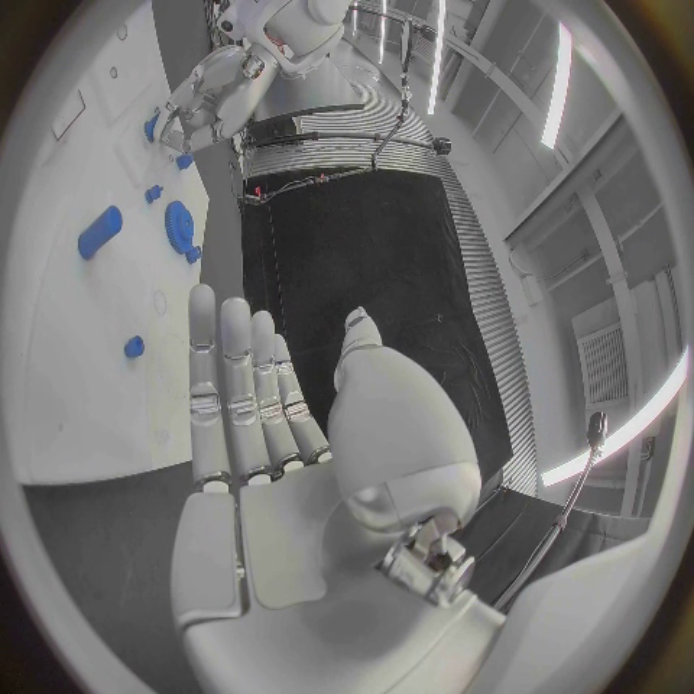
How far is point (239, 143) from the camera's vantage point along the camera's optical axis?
53.9cm

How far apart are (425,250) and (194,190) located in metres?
1.188

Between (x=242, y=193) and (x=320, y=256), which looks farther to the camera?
(x=320, y=256)

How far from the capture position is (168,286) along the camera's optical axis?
0.603ft

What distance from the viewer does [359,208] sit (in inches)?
39.37

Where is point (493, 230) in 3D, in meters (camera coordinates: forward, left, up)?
(1.394, -1.457, 0.884)

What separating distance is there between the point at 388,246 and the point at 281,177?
66.1 centimetres

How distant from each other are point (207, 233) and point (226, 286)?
0.119 m

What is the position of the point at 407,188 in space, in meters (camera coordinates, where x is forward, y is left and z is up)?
(1.075, -0.433, 0.826)

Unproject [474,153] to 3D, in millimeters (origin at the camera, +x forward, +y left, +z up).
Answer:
(1624, -1670, 1919)

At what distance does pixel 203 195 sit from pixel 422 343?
3.533 ft

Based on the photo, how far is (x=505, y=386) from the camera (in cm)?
114.9

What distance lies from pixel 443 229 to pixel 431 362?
75.1 centimetres

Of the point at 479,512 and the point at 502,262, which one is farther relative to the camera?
the point at 502,262

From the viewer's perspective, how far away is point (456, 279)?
3.770 feet

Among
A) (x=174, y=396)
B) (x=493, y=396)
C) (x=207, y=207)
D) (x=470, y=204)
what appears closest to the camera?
(x=174, y=396)

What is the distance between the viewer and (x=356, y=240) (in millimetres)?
989

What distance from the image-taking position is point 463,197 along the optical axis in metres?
1.365

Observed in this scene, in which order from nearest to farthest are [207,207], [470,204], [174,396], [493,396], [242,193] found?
[174,396], [207,207], [242,193], [493,396], [470,204]

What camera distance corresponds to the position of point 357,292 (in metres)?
0.975

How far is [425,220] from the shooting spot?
1108 mm

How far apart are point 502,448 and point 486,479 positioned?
0.230 meters
